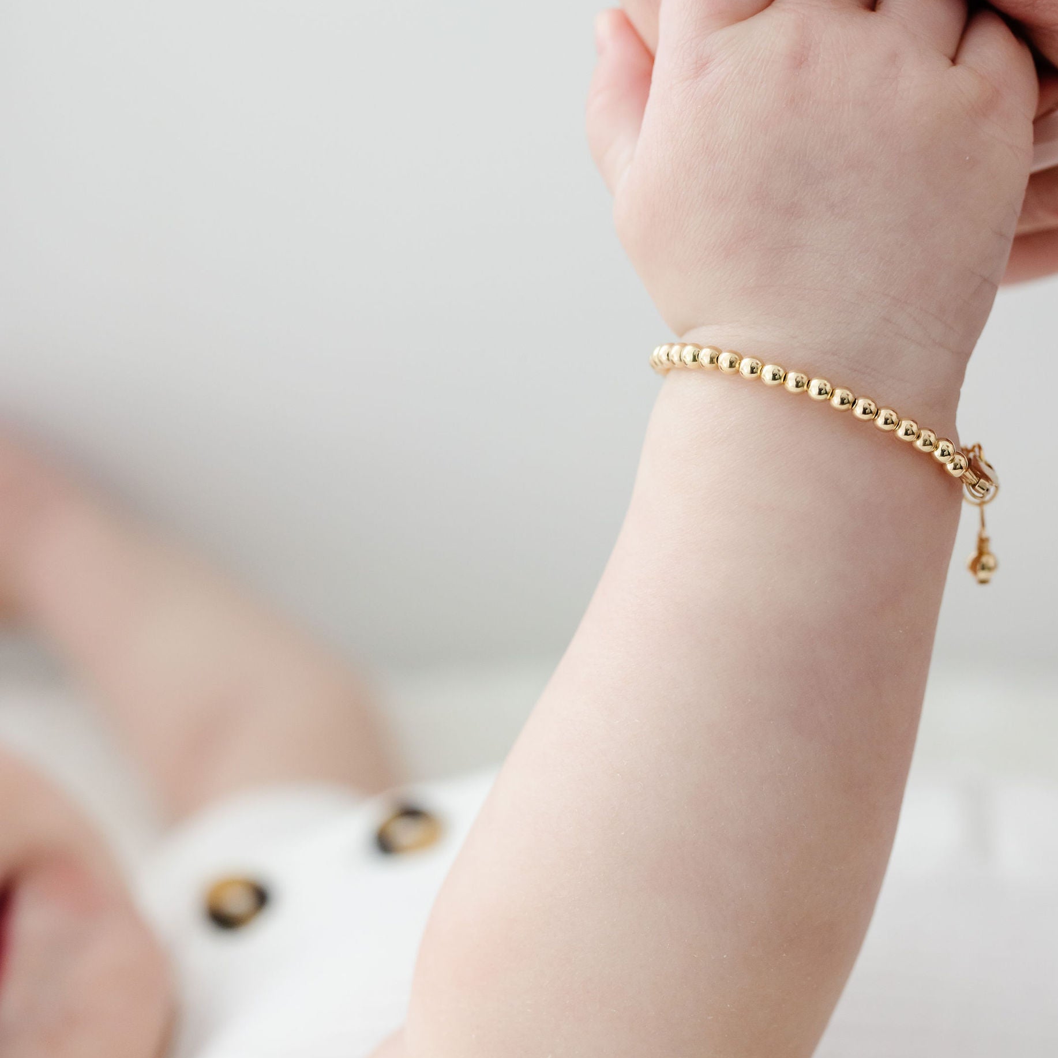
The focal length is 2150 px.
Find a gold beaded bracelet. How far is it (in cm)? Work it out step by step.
Pixel: (865, 411)
Endpoints: (663, 343), (992, 499)
Apparent size = √((992 − 663)² + (499 − 343)²) = 364 px
True size ≈ 4.3 cm
Depth = focal length × true size / apparent size = 2150 × 4.3 / 364 = 25.4 cm
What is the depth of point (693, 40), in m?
0.262
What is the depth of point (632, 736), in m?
0.251
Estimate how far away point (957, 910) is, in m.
0.365
